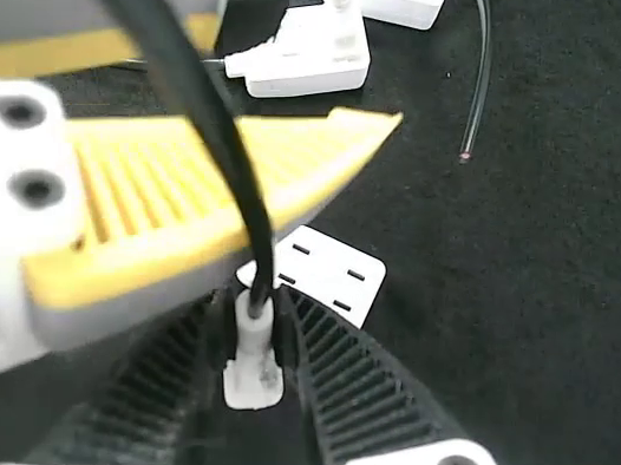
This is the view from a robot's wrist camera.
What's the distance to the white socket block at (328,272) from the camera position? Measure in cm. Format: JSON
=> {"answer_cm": 19.3}
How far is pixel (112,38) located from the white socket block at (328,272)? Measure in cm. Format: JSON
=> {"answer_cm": 11.4}
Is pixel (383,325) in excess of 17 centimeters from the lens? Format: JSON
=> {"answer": true}
